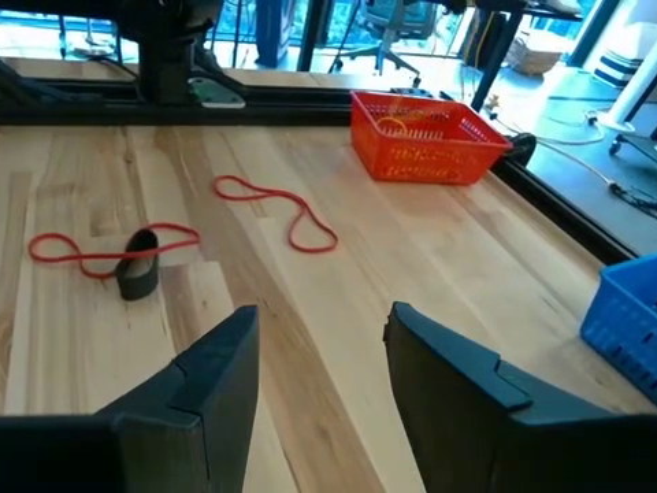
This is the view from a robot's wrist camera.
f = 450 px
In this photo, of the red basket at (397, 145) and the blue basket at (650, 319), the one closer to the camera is the blue basket.
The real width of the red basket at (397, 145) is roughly 16.4 cm.
